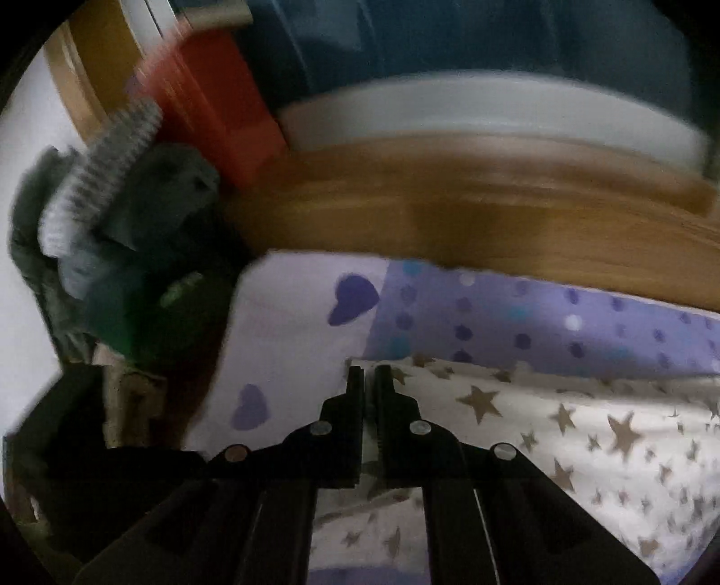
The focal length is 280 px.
Query: Give me the depth of the spot at pixel (288, 299). Use cm.
Result: 22.6
Query: Give me the depth of the spot at pixel (545, 256). Use cm.
Result: 17.1
Query: Give me the depth of the spot at pixel (301, 226). Use cm.
Result: 22.3
Query: Give me the depth of the spot at pixel (296, 193). Use cm.
Result: 20.6
Query: Give me the depth of the spot at pixel (501, 245). Use cm.
Result: 18.0
Query: Give me the depth of the spot at pixel (587, 270). Use cm.
Result: 16.4
Query: The spot at pixel (470, 94): more than 50 cm from the lens or not? Yes or no?
Result: no
